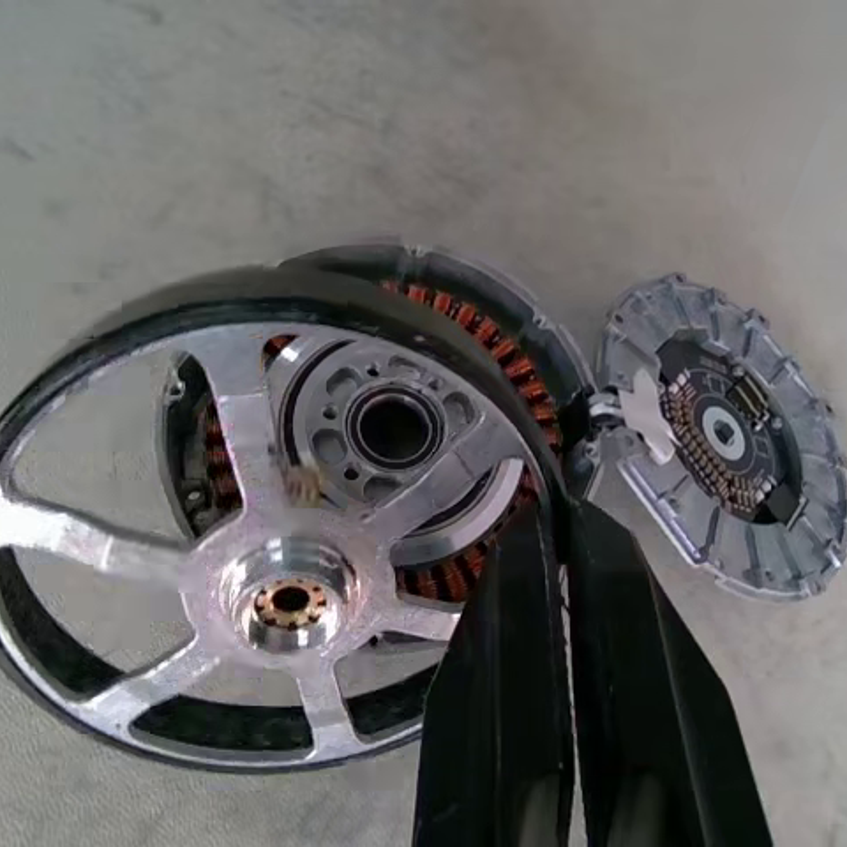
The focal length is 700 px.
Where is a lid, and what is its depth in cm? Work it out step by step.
Position in the image: (722, 442)
Edge pixels: (616, 302), (831, 573)
Apparent size = √((831 − 616)² + (573 − 302)²) = 346 px
Actual size ≈ 8.8 cm
Distance from the camera = focal length × actual size ÷ apparent size = 700 × 8.8 ÷ 346 = 17.8 cm
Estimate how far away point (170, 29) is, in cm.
21.1
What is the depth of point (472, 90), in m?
0.23
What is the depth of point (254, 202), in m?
0.19
